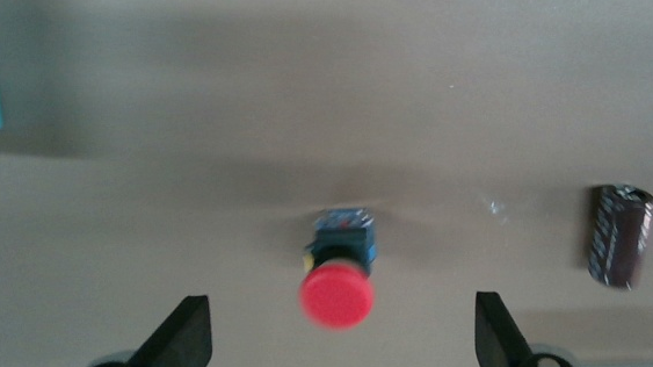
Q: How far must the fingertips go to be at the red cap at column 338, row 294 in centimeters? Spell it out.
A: seven centimetres
